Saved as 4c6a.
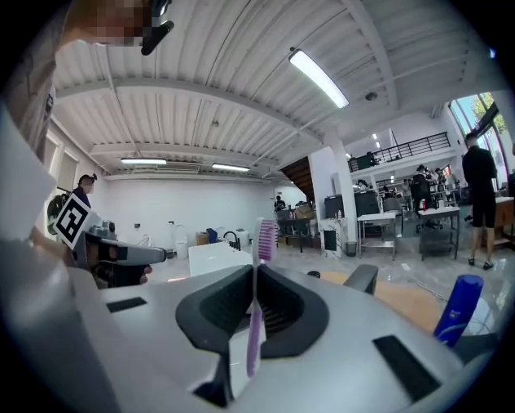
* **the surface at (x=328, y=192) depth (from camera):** 3.51 meters.
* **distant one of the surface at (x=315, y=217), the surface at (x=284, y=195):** The surface at (x=284, y=195).
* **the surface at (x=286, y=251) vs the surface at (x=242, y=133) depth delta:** 0.57 meters.
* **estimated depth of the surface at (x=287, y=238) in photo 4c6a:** 3.85 meters.
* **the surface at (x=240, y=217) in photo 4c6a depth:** 4.91 meters.
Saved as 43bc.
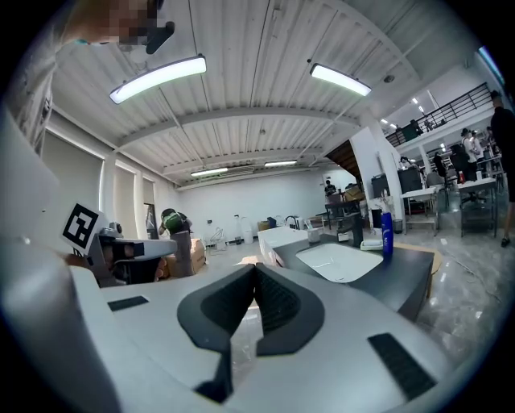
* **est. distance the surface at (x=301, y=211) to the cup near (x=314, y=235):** 4.50 meters.
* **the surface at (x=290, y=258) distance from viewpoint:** 0.64 meters.
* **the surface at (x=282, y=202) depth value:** 4.96 meters.
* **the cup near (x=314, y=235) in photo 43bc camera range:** 0.80 meters.
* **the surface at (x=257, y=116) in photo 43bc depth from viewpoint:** 1.92 meters.
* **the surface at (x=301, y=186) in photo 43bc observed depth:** 5.11 meters.
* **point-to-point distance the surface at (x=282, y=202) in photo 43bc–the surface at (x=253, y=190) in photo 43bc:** 1.29 meters.
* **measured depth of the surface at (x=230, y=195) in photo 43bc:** 4.85 meters.
